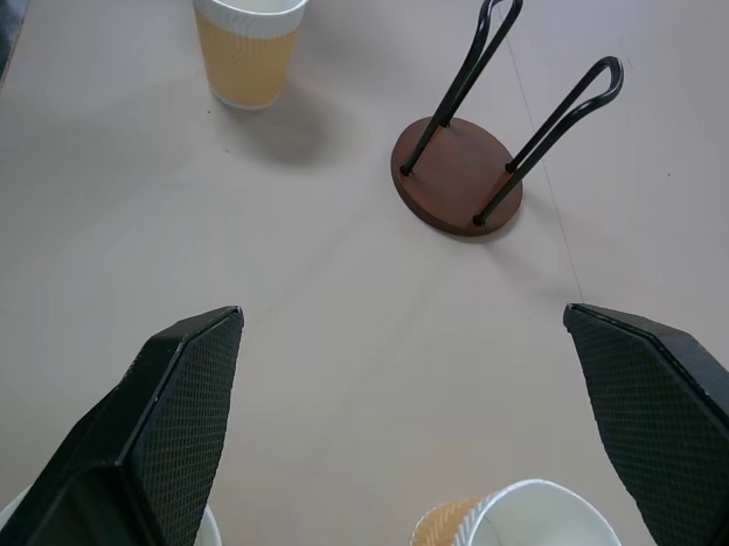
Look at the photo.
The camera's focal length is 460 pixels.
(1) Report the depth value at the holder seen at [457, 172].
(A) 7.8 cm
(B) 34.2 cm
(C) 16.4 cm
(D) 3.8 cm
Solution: (B) 34.2 cm
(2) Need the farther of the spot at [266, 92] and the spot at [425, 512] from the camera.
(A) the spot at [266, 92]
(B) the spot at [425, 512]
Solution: (A) the spot at [266, 92]
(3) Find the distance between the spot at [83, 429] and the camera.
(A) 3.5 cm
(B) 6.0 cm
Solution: (B) 6.0 cm
